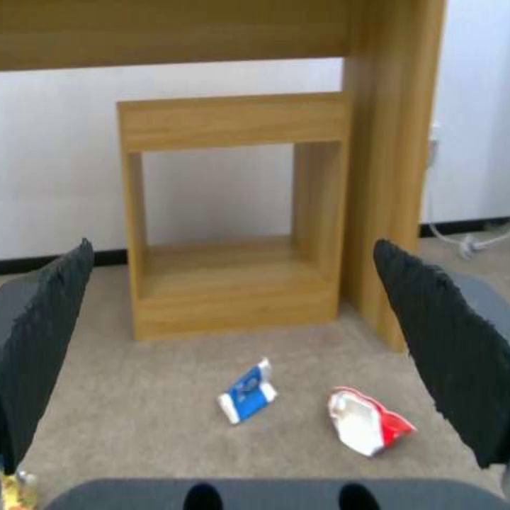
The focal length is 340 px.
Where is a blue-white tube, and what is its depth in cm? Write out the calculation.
Position in the image: (248, 392)
Opposite edges: (225, 414), (269, 378)
Apparent size = √((269 − 225)² + (414 − 378)²) = 57 px
Actual size ≈ 11.2 cm
Depth = focal length × actual size / apparent size = 340 × 11.2 / 57 = 66.8 cm
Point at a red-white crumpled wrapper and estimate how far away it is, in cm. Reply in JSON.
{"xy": [366, 421], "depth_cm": 61.9}
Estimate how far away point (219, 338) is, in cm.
93.3
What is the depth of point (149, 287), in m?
0.984
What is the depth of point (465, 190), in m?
1.480
